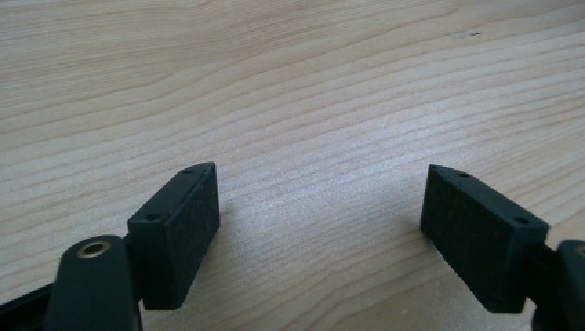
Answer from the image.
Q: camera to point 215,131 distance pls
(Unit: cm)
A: About 12.7 centimetres
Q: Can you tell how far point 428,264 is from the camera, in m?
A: About 0.103 metres
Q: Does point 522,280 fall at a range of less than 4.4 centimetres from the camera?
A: No
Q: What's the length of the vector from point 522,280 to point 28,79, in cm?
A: About 19.8 centimetres
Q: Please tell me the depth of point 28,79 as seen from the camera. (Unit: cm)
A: About 13.8 centimetres
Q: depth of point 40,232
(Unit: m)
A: About 0.105 metres
